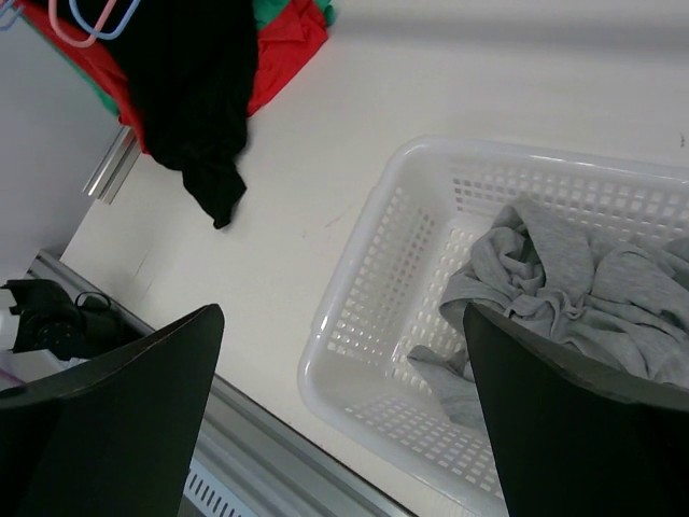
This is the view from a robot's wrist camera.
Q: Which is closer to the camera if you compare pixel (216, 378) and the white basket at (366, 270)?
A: The white basket at (366, 270)
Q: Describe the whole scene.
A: A white table holds a white plastic basket with crumpled grey fabric inside, on the right. At the upper left there are black, red and green cloths, with pink and blue hangers at the top edge. Two dark gripper fingers reach in from the bottom, and metal rails and a black device are at the left.
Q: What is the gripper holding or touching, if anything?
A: Nothing that can be seen
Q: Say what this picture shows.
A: An open gripper is above a white table with a plastic basket of grey fabric and some red, black and green cloth near hangers.
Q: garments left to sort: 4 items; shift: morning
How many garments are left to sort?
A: There are 4 items left to sort.
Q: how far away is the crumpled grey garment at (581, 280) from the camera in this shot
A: 32.1 centimetres
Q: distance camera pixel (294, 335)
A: 49.2 centimetres
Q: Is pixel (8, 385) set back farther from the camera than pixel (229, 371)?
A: Yes
